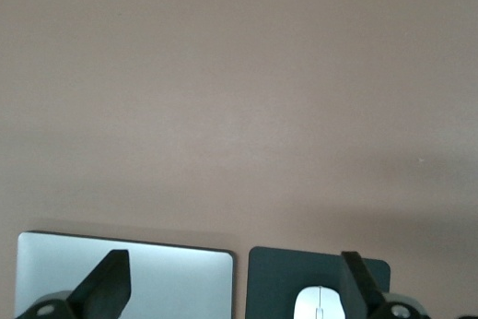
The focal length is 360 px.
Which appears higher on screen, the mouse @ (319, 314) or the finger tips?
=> the finger tips
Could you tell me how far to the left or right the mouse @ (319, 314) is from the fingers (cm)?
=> right by 7.9
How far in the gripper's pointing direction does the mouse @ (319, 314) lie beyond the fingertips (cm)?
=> 21.7
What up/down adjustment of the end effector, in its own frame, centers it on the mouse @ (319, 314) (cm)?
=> down by 15.7
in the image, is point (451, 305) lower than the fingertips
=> yes
